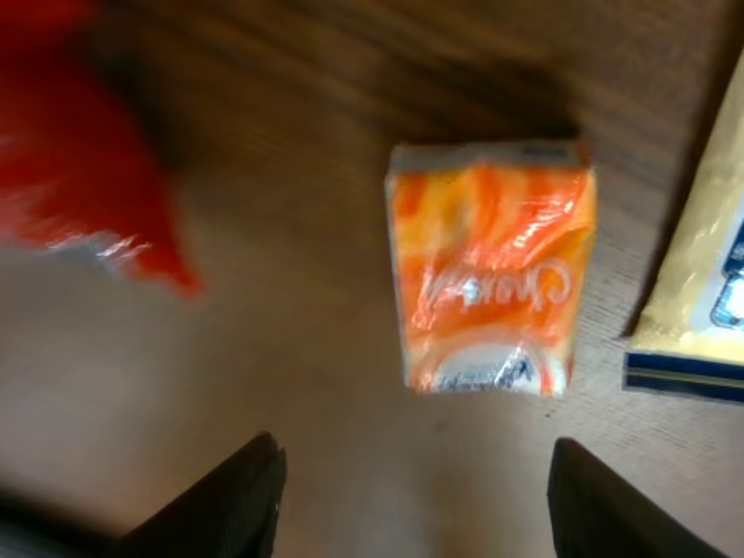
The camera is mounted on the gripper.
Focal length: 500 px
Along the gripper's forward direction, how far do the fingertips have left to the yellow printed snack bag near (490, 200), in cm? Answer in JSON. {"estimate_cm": 4.7}
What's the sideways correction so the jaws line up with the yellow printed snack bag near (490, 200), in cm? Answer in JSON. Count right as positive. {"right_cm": 1.9}
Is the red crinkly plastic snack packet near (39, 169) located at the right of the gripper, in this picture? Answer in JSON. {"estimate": false}
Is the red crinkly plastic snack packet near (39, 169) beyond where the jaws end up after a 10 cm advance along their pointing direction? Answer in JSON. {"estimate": false}
